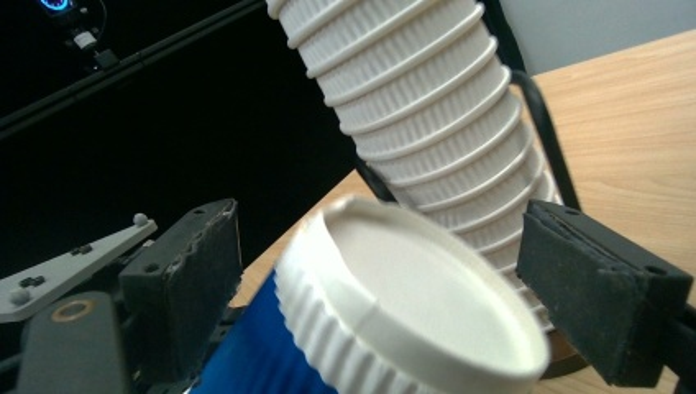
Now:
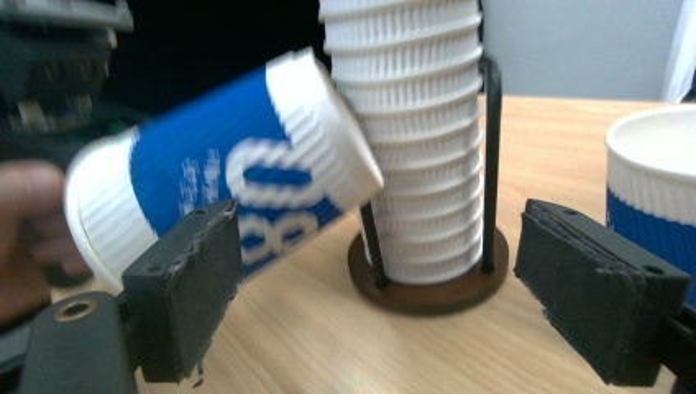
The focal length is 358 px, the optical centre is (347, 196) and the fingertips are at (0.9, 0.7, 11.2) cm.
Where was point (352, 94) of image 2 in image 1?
[383, 167]
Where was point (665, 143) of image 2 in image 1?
out of view
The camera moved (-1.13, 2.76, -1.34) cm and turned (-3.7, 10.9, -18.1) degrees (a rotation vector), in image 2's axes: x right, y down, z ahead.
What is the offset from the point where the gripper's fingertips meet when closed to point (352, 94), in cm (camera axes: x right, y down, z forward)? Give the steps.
In image 1: (383, 167)
Lens distortion: small
Corrected for the turn = (383, 167) rotated by (3.7, -10.9, 18.1) degrees = (327, 146)
Parallax in y = 146 − 94 = 52 px
Pixels from centre = 146 − 196 = -50 px
Depth = (focal length × move down − pixels from centre × move ahead) / parallax = (358 × 2.76 − (-50) × (-1.34)) / 52 = (988.08 − 67) / 52 = 921.08 / 52 = 17.7 cm
Right of the camera = (x − centre x) × depth / focal length = (352 − 347) × 17.7 / 358 = 0.2 cm
Down from the camera = (y − centre y) × depth / focal length = (94 − 196) × 17.7 / 358 = -5.0 cm
Offset = (right, down, depth) − fingertips = (0.2, -5.0, 17.7) − (0.9, 0.7, 11.2) = (-0.7, -5.7, 6.5) cm
Between the fingers? no
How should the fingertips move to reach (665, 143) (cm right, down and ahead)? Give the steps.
In image 1: out of view, so can't triangulate
Depth by eye ≈ 17.6 cm
Right of the camera ≈ 15.8 cm
Down from the camera ≈ -2.6 cm
Offset = (right, down, depth) − fingertips = (15.8, -2.6, 17.6) − (0.9, 0.7, 11.2) = (14.9, -3.3, 6.4) cm
Between the fingers? no
